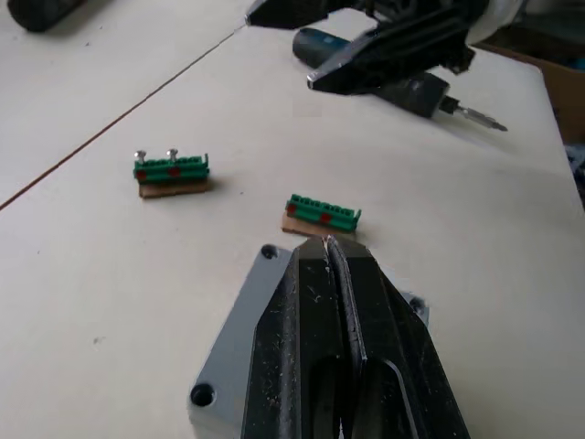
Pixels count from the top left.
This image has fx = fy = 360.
Can you tell if the surface at <198, 262> is more than 9cm away from the camera? Yes or no?
=> Yes.
what is distance of the surface at <338, 329> to the camera
In centimeters, please.
=> ~6.2cm.
Which is at a greater distance from the camera, the surface at <72, 58> or the surface at <98, 262>?
=> The surface at <72, 58>.
Pick the nearer of the surface at <275, 253> and the surface at <217, 279>.
=> The surface at <275, 253>.
The surface at <323, 321> — depth, in centimeters?
=> ~6.2cm.
Tell me how far it is between the surface at <72, 58> and the surface at <323, 321>. In centimeters, please.
=> ~38.1cm.
